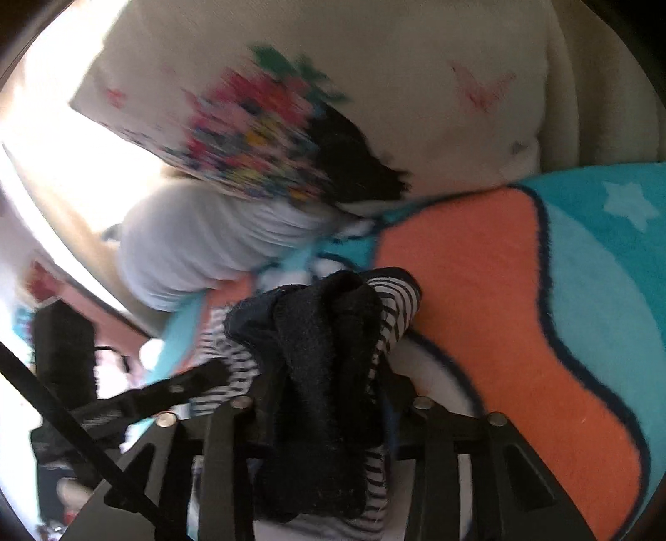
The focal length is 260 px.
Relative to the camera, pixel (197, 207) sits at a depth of 24.8 centimeters.
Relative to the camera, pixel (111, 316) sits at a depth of 128.7 centimeters.
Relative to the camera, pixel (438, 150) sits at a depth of 12.9 centimeters.
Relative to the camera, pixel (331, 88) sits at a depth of 9.5 centimeters.
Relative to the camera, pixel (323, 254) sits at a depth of 24.3 centimeters.
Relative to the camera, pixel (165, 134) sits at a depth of 13.2 centimeters.
